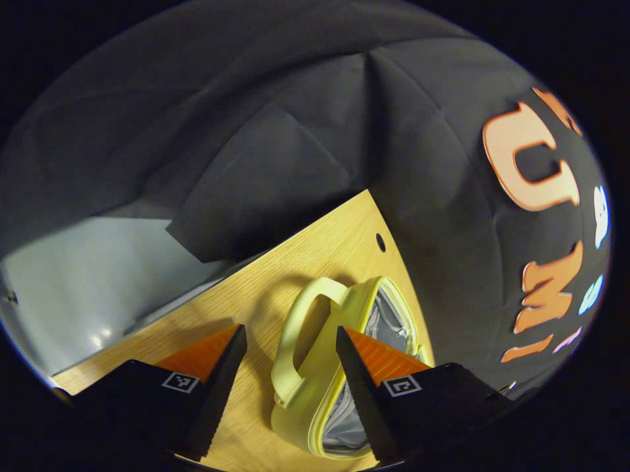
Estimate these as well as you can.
Query: Compare point column 386, row 214 with point column 390, row 350: which one is closer to the camera?
Result: point column 390, row 350
Query: From the camera's point of view, which is nearer: point column 268, row 269 or point column 231, row 186?
Result: point column 268, row 269
Query: Answer this for the image: point column 418, row 191 closer to the camera than point column 352, row 367?
Result: no
Query: Tell me how far into the scene point column 383, row 370 sits, measured from the camera.
Result: 81 mm
Query: Tell me how far it is between point column 352, row 367 and point column 386, row 214.
Result: 595 mm
Query: Please compute the straight-line distance between point column 383, row 370 and point column 418, row 191.
Result: 573 mm
